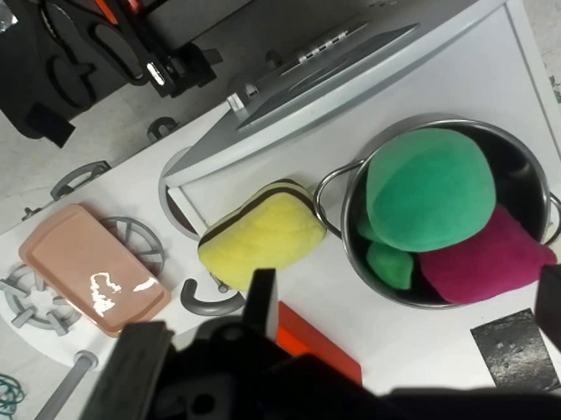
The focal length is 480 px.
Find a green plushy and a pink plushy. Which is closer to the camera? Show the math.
Green plushy: pixel (429, 173), depth ≈ 22.6 cm
Pink plushy: pixel (490, 264), depth ≈ 26.7 cm
Comparison: 22.6 < 26.7
Closer: green plushy
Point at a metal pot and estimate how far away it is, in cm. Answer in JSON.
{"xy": [524, 196], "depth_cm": 28.5}
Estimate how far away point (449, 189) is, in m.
0.22
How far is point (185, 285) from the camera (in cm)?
69.1
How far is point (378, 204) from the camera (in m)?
0.24
